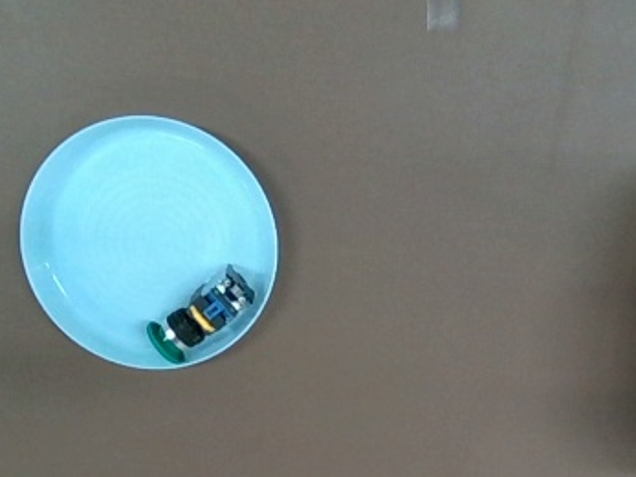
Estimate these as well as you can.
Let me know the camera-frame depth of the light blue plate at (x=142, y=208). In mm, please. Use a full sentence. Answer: In this image, the depth of the light blue plate at (x=142, y=208) is roughly 525 millimeters.
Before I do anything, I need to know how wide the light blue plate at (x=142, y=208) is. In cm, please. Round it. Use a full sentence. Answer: The width of the light blue plate at (x=142, y=208) is 19 centimeters.
